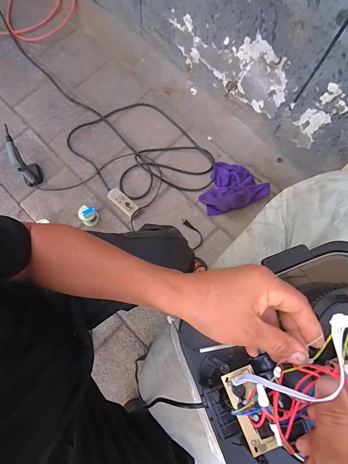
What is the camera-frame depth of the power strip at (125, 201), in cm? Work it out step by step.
Opposite edges: (109, 190), (135, 213)
True size across the view ≈ 13.6 cm
Size in pixels = √((135 - 109)² + (213 - 190)²) = 35 px
Focal length ≈ 260 px
Depth = focal length · true size / size in pixels = 260 · 13.6 / 35 = 101.0 cm
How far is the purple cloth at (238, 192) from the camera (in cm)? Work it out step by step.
Opposite edges: (200, 194), (269, 194)
True size across the view ≈ 26.5 cm
Size in pixels = 269 - 200 = 69 px
Depth = focal length · true size / size in pixels = 260 · 26.5 / 69 = 99.9 cm
